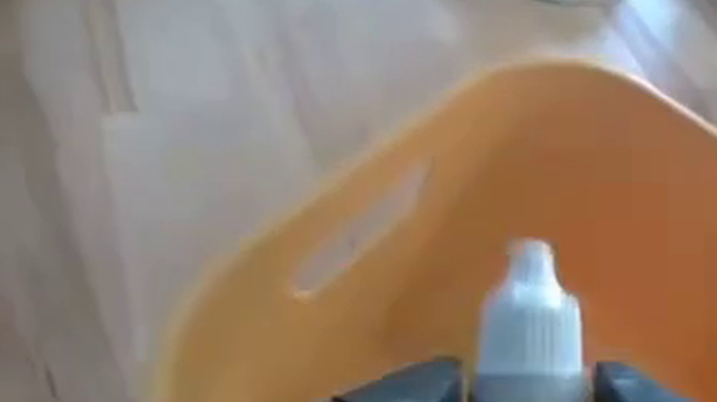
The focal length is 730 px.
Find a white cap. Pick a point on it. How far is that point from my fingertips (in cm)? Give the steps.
Where the fingertips would meet: at (536, 389), depth ≈ 10.9 cm
White cap: at (530, 338), depth ≈ 10.1 cm
Forward = object depth - fingertip depth = 10.1 - 10.9 = -0.8 cm
Right of the fingertips ≈ -0.2 cm
Down from the fingertips ≈ -0.8 cm
Total distance = sqrt(forward^2 + right^2 + down^2) = sqrt((-0.8)^2 + (-0.2)^2 + (-0.8)^2) = 1.1 cm
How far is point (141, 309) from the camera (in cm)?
20.0
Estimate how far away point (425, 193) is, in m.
0.17
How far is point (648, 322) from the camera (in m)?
0.21
